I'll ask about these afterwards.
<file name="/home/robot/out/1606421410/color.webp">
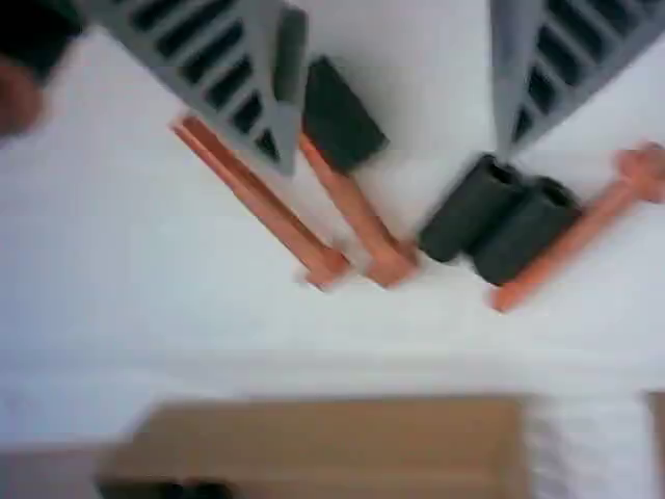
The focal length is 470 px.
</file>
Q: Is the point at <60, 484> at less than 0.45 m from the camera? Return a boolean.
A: true
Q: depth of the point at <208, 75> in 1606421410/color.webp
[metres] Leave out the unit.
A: 0.071
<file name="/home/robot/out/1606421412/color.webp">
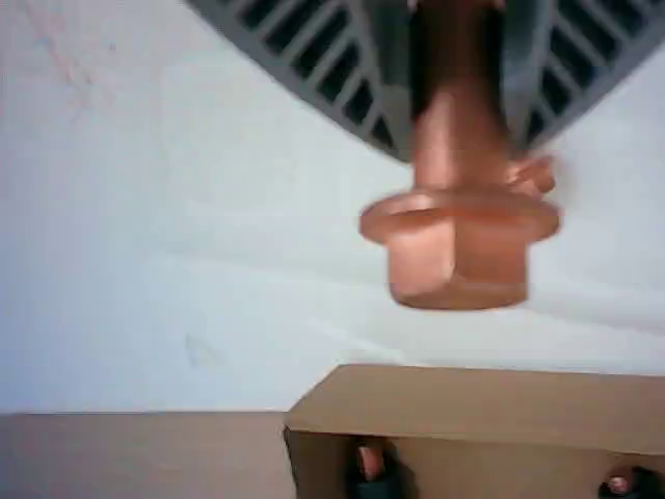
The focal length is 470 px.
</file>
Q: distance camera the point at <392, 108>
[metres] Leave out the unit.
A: 0.078
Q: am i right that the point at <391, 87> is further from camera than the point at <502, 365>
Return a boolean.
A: false
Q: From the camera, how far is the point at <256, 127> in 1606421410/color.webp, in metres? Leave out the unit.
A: 0.084
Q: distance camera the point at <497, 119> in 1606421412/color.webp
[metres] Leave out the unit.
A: 0.085
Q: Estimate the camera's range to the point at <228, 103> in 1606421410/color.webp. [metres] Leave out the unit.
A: 0.076
